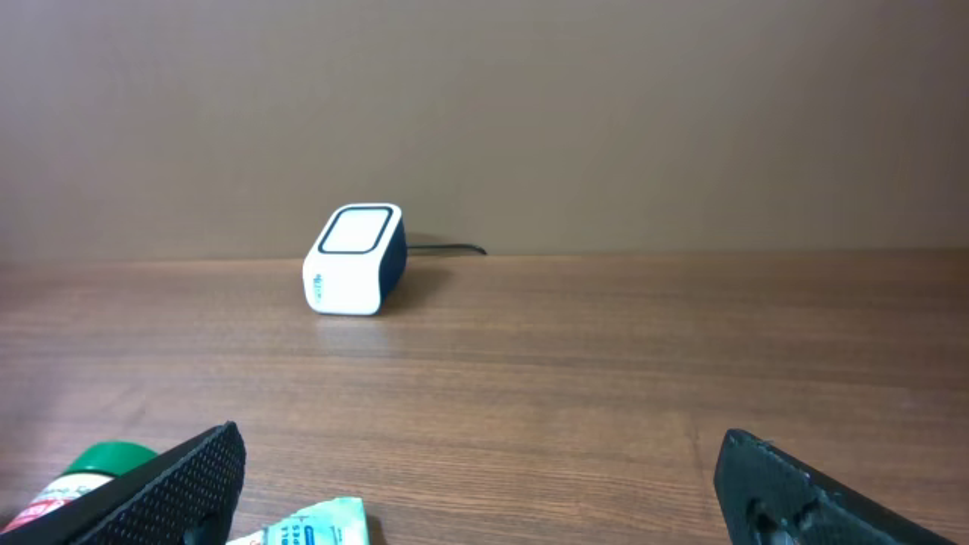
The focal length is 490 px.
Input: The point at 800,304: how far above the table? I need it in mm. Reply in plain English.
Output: The point at 800,304 is 0 millimetres above the table.
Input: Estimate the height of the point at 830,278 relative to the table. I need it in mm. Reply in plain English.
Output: Measured up from the table, the point at 830,278 is at 0 millimetres.
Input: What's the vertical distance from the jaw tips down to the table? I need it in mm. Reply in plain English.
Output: To bring its tips level with the table, the hand must descend 185 millimetres.
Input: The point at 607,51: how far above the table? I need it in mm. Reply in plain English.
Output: The point at 607,51 is 234 millimetres above the table.
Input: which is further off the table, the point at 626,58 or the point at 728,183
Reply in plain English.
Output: The one that's higher is the point at 626,58.
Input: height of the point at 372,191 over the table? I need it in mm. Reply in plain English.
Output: Measured up from the table, the point at 372,191 is at 93 millimetres.
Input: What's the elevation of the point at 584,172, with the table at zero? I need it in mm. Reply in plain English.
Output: Measured up from the table, the point at 584,172 is at 104 millimetres.
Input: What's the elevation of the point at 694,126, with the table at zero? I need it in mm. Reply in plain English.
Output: Measured up from the table, the point at 694,126 is at 149 millimetres.
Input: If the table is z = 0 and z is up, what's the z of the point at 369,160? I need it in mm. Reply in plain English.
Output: Relative to the table, the height of the point at 369,160 is 132 millimetres.
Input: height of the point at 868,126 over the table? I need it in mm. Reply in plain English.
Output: Relative to the table, the height of the point at 868,126 is 139 millimetres.
